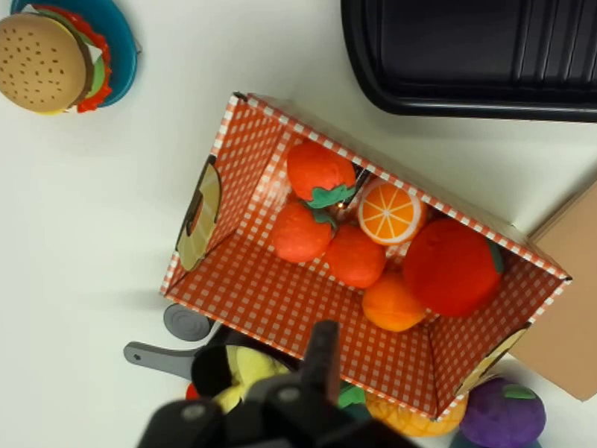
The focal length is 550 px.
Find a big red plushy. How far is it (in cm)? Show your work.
Pixel: (451, 268)
Edges: (410, 246), (493, 295)
Apparent span = √((493 - 410)² + (295 - 246)²) = 96 px
Physical span ≈ 7.7 cm
Depth = focal length · physical span / apparent span = 550 · 7.7 / 96 = 44.1 cm
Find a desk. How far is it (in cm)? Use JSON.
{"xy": [18, 253], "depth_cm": 54.5}
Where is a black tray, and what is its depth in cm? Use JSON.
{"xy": [462, 48], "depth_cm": 41.0}
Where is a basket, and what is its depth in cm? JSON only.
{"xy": [275, 290], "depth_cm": 48.4}
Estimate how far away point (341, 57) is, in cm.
42.1
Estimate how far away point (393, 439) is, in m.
0.09
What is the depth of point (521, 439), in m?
0.53
